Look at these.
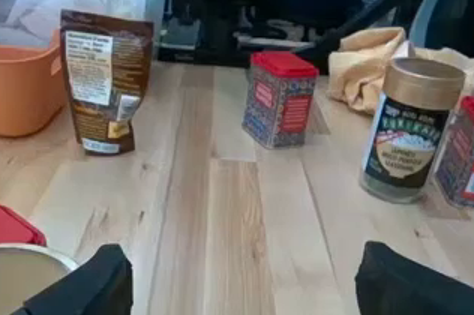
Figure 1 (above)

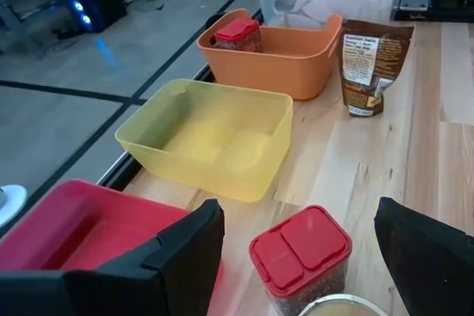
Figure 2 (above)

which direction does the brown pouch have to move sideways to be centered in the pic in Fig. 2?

left

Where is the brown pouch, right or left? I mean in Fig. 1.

left

